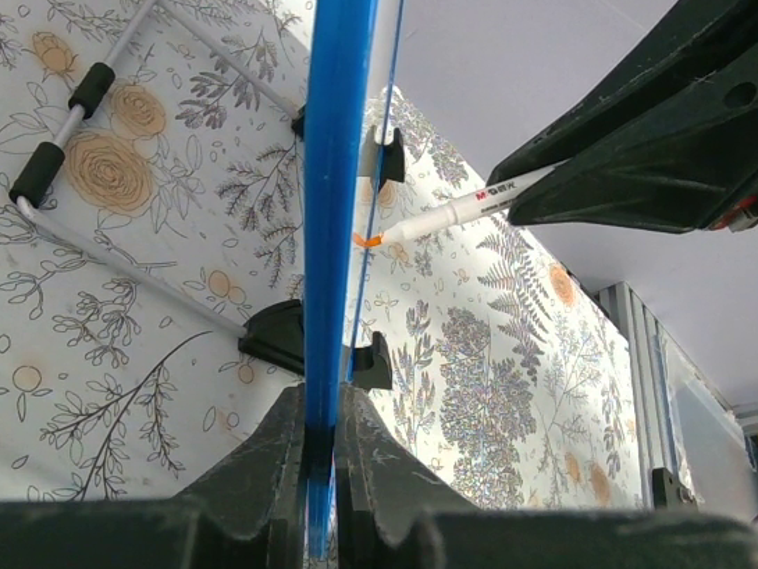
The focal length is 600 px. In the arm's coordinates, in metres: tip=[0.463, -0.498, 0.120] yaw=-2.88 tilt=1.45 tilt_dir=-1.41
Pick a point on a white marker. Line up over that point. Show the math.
White marker: at (491, 199)
Going straight down, the gripper lands at: (150, 487)
Gap right in the image ≈ 0.062 m
Gap up in the image ≈ 0.094 m
Image right, in the arm's axes = (cos(yaw), sin(yaw)) = (cos(-2.88), sin(-2.88)) = (-0.966, -0.259)
Image up, in the arm's axes = (-sin(yaw), cos(yaw)) = (0.259, -0.966)
Move = gap right × image right + gap up × image up = 0.062 × (-0.966, -0.259) + 0.094 × (0.259, -0.966) = (-0.036, -0.107) m
New position = tip + move = (0.463, -0.498) + (-0.036, -0.107) = (0.427, -0.605) m
Length of the move = √((-0.036)² + (-0.107)²) = 0.113 m
Lined up before moving (within 0.02 m)? 0.113 ≥ 0.02, so no
